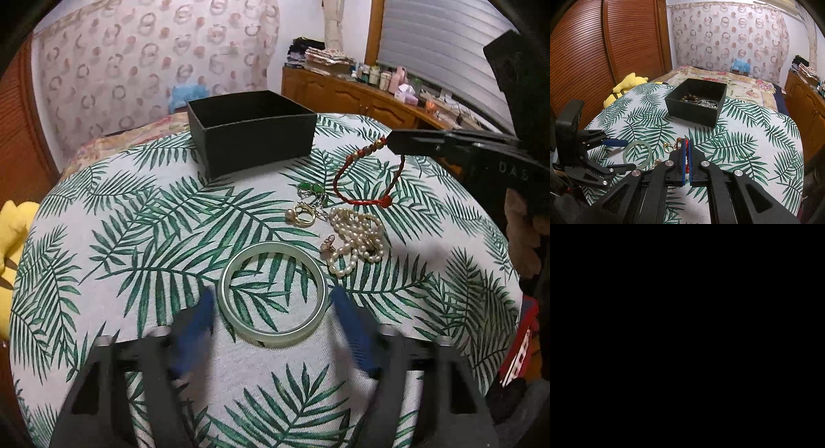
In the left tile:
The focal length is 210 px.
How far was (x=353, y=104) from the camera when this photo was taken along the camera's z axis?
124.4 cm

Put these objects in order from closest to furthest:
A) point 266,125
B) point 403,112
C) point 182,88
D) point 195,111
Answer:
point 266,125, point 195,111, point 403,112, point 182,88

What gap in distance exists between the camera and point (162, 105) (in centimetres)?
149.0

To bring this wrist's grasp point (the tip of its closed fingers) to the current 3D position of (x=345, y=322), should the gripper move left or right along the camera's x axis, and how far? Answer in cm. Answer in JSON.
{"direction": "right", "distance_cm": 3.3}

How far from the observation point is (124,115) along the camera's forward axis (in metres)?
1.334

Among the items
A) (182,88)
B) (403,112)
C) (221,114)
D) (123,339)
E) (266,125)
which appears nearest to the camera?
(123,339)

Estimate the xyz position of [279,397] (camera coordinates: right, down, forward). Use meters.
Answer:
(0.003, 0.092, 0.094)

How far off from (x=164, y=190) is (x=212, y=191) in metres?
0.055

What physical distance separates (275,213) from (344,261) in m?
0.071

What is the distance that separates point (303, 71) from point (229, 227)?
2.034 meters

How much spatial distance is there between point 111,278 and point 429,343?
0.206 meters

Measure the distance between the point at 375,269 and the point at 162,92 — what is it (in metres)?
2.122

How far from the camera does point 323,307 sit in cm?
12.9

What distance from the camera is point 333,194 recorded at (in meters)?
0.205

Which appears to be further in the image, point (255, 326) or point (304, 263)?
point (304, 263)

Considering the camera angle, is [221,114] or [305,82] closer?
[221,114]

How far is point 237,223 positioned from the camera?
0.173 meters

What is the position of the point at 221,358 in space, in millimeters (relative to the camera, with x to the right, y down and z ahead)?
(-31, 73, 107)

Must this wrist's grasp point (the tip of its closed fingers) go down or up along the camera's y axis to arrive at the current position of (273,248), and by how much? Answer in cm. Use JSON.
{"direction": "up", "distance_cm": 2.5}

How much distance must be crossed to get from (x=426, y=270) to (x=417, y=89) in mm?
1641

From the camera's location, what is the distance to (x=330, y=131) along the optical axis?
310 mm

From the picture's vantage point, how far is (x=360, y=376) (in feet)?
0.332

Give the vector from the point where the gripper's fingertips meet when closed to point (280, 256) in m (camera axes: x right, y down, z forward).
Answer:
(0.005, -0.019, 0.026)

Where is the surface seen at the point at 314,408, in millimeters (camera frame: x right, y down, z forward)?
(23, 99, 90)

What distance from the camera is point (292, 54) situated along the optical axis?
1563 mm

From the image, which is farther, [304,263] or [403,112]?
[403,112]

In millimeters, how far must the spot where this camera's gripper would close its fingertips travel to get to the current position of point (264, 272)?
20
